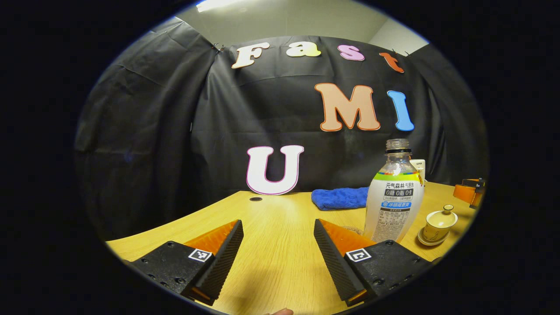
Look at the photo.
[request] When you look at this photo, can you tell me which of the two, the worktop @ x=280, y=209 or the spot at pixel x=282, y=81, is positioned farther away from the camera that took it?
A. the worktop @ x=280, y=209
B. the spot at pixel x=282, y=81
[reply] B.
[request] Let me check the distance from the worktop @ x=280, y=209 to the spot at pixel x=379, y=86.
A. 437 millimeters
B. 199 millimeters
C. 961 millimeters
[reply] C.
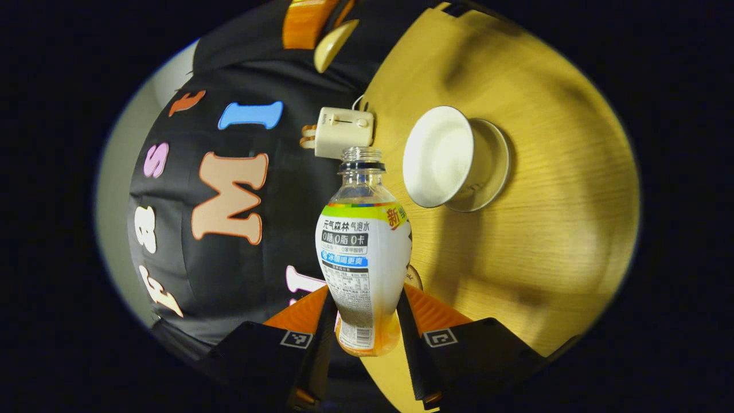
[request] When you look at this photo, can you tell me which of the two, the spot at pixel x=235, y=289 or the spot at pixel x=276, y=124, is positioned farther away from the camera that took it?
A. the spot at pixel x=235, y=289
B. the spot at pixel x=276, y=124
[reply] B.
[request] Let me check the distance from the spot at pixel x=249, y=244 to the spot at pixel x=496, y=96.
A. 736 millimeters
B. 391 millimeters
[reply] A.
